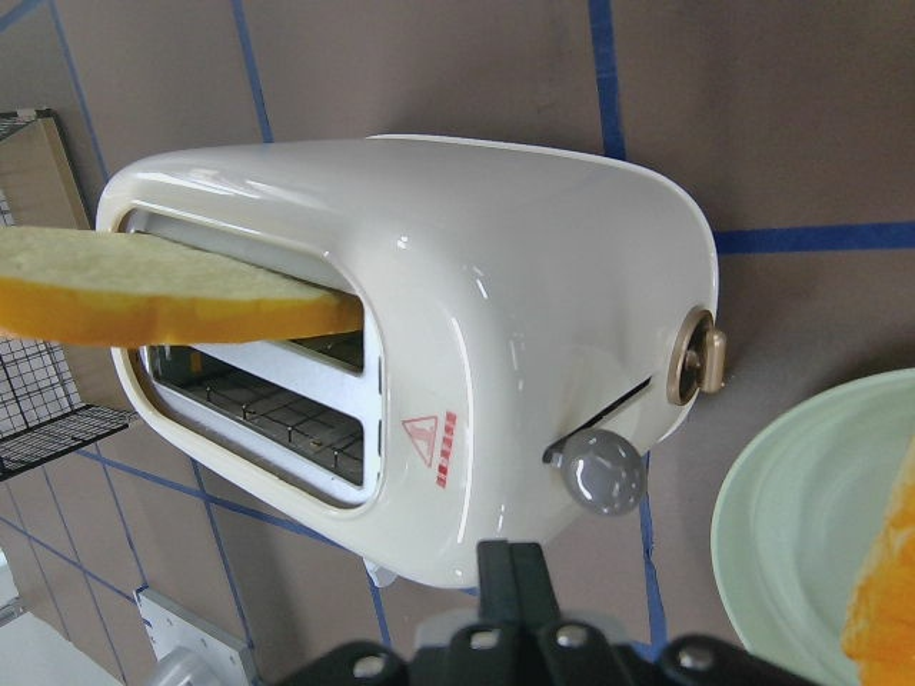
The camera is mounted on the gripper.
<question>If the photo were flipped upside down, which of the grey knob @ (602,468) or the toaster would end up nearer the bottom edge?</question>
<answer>The toaster.</answer>
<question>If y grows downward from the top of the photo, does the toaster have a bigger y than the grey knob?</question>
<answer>No.</answer>
